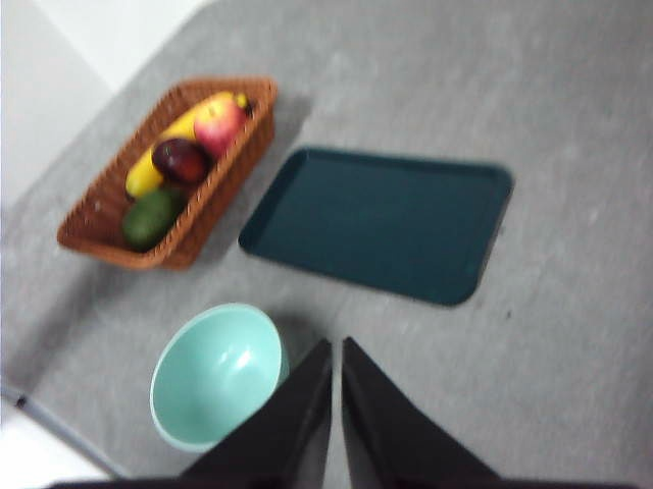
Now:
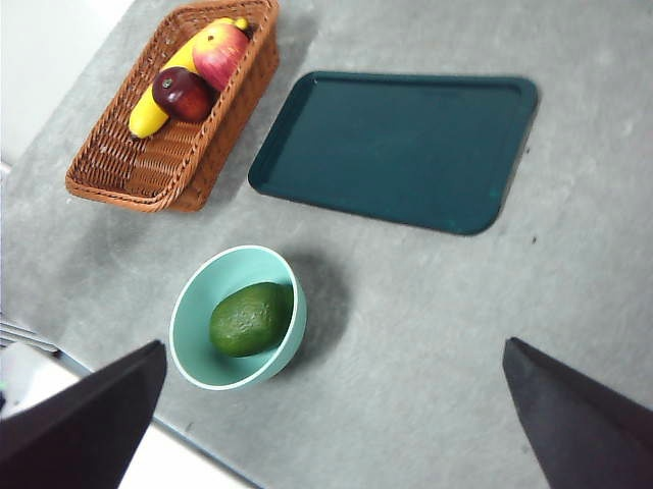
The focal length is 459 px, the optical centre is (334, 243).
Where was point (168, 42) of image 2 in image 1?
[170, 111]
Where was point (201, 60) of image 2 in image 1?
[201, 132]
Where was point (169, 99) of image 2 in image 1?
[168, 164]
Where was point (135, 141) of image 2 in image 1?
[130, 200]
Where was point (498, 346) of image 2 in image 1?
[474, 419]
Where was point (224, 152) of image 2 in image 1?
[217, 214]
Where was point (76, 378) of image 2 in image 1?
[44, 431]
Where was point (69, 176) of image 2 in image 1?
[61, 230]
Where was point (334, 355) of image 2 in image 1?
hidden
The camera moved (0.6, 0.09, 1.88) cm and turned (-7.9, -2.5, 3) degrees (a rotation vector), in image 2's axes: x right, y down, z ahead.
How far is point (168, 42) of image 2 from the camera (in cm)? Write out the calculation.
In image 1: (170, 111)
Lens distortion: small
Without the rotation = (170, 111) rotated by (7.9, 2.5, -3) degrees = (176, 51)
Shift in y = 51 - 42 = 9 px, too small to triangulate
Estimated depth ≈ 61.8 cm
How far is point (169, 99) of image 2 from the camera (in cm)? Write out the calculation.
In image 1: (168, 164)
Lens distortion: small
Without the rotation = (168, 164) rotated by (7.9, 2.5, -3) degrees = (180, 107)
Shift in x = 180 - 169 = 11 px
Pixels from centre = 180 - 334 = -154 px
Depth = (focal length * move right - pixels from centre * move ahead) / shift = (459 * 0.6 - (-154) * 1.88) / 11 = (275.4 - (-289.52)) / 11 = 564.92 / 11 = 51.4 cm
